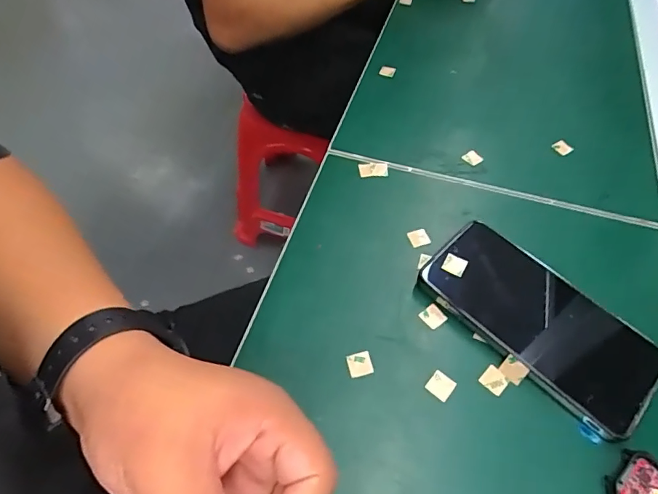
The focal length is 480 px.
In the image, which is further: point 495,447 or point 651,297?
point 651,297

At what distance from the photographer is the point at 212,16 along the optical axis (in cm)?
64.5

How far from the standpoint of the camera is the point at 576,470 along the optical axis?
283 millimetres

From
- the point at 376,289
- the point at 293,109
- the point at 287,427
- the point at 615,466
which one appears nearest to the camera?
the point at 287,427

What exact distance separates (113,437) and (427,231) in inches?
10.31

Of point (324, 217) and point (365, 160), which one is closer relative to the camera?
point (324, 217)

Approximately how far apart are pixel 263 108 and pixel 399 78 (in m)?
0.397

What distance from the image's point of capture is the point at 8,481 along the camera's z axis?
23.0 cm

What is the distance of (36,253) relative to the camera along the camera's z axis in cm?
29.4

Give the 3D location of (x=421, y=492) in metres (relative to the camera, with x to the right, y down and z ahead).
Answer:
(0.054, 0.141, 0.279)

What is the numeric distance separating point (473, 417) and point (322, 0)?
0.571 meters

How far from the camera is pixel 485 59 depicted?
56.6 centimetres

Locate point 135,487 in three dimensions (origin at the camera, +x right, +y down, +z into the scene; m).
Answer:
(-0.078, 0.097, 0.202)

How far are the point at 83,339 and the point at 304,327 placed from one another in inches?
5.31

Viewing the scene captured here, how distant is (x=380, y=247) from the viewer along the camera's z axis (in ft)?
1.237

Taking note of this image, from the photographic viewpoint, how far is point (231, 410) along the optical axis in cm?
21.9

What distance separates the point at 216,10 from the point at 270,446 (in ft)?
1.956

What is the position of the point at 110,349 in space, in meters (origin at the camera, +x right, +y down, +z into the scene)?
(-0.104, 0.049, 0.237)

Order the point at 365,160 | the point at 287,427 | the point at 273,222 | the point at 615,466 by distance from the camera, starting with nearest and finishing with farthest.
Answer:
the point at 287,427 < the point at 615,466 < the point at 365,160 < the point at 273,222

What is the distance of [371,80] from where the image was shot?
50.5 cm

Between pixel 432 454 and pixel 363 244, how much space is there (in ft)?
0.514

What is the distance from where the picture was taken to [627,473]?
27.5cm

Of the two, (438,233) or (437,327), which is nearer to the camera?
(437,327)
